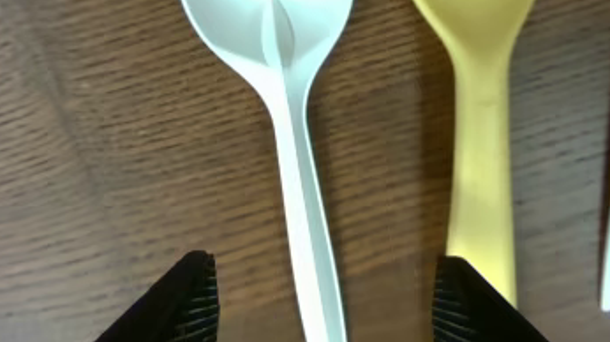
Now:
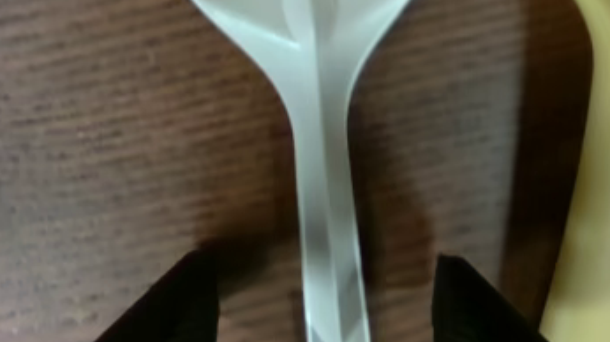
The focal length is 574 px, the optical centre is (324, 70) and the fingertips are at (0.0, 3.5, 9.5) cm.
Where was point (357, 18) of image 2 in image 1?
[306, 53]
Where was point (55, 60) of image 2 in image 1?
[125, 86]
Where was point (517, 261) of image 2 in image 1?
[432, 207]
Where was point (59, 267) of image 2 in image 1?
[127, 220]
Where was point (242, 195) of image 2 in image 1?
[245, 167]
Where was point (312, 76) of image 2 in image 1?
[282, 88]
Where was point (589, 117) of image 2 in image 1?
[456, 106]
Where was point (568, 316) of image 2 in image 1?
[462, 235]
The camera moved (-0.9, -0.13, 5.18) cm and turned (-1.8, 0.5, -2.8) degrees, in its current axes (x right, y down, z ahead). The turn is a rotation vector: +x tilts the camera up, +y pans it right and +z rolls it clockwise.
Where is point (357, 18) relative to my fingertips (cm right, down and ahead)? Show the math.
Match in image 1: (306, 53)
Lens distortion: small
With the camera's turn undone = (306, 53) rotated by (1.8, -0.5, 2.8) degrees = (302, 34)
Disparity in x = 302 - 357 = -55 px
Pixels from centre = 302 - 324 = -22 px
Depth = (focal length × move right - pixels from centre × move ahead) / disparity = (574 × (-0.9) - (-22) × 5.18) / (-55) = (-516.6 - (-113.96)) / (-55) = -402.64 / (-55) = 7.3 cm
Right of the camera = (x - centre x) × depth / focal length = (357 - 324) × 7.3 / 574 = 0.4 cm
Down from the camera = (y - centre y) × depth / focal length = (18 - 70) × 7.3 / 574 = -0.7 cm
Offset = (right, down, depth) - fingertips = (0.4, -0.7, 7.3) - (0.0, 3.5, 9.5) = (0.4, -4.2, -2.2) cm
Between the fingers? no
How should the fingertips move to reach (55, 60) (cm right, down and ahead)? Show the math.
Match in image 1: (125, 86)
Lens distortion: small
With the camera's turn undone = (125, 86) rotated by (1.8, -0.5, 2.8) degrees = (119, 58)
Disparity in x = 119 - 55 = 64 px
Pixels from centre = 119 - 324 = -205 px
Depth = (focal length × move right - pixels from centre × move ahead) / disparity = (574 × (-0.9) - (-205) × 5.18) / 64 = (-516.6 - (-1061.9)) / 64 = 545.3 / 64 = 8.5 cm
Right of the camera = (x - centre x) × depth / focal length = (55 - 324) × 8.5 / 574 = -4.0 cm
Down from the camera = (y - centre y) × depth / focal length = (60 - 70) × 8.5 / 574 = -0.1 cm
Offset = (right, down, depth) - fingertips = (-4.0, -0.1, 8.5) - (0.0, 3.5, 9.5) = (-4.0, -3.6, -1.0) cm
Between the fingers? no
